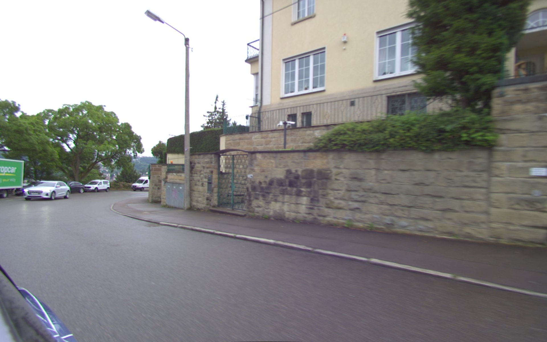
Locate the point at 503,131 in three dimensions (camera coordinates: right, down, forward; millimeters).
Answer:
(4823, -762, 5842)

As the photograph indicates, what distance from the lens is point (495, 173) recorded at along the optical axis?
5.97m

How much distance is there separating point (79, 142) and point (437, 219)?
151 feet

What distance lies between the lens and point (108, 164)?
55.2 metres

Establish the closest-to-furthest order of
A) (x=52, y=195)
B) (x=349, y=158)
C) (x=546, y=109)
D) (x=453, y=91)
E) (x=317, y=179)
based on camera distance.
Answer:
(x=546, y=109), (x=453, y=91), (x=349, y=158), (x=317, y=179), (x=52, y=195)

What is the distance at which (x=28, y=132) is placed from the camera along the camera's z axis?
2935cm

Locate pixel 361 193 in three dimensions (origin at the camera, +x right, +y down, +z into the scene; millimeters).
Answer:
(2532, 635, 7819)

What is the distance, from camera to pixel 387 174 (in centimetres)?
742

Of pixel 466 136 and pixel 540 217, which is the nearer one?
pixel 540 217

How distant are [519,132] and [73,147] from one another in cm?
5103

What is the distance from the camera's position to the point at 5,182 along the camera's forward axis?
81.4 feet

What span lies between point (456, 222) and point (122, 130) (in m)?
49.2

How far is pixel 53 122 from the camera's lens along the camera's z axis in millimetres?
43779

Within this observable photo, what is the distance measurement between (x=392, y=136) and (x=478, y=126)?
1.77m

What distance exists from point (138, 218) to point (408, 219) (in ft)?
33.7

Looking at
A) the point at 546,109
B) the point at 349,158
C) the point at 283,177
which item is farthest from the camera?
the point at 283,177

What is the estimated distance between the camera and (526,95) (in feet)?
18.3

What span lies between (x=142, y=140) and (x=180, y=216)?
4549 centimetres

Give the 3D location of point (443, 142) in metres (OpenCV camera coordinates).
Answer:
(4.01, -0.62, 6.53)

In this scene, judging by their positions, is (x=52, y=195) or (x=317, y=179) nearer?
(x=317, y=179)

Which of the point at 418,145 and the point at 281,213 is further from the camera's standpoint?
the point at 281,213

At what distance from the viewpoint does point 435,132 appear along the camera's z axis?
651cm

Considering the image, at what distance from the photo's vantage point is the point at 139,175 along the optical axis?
211 ft
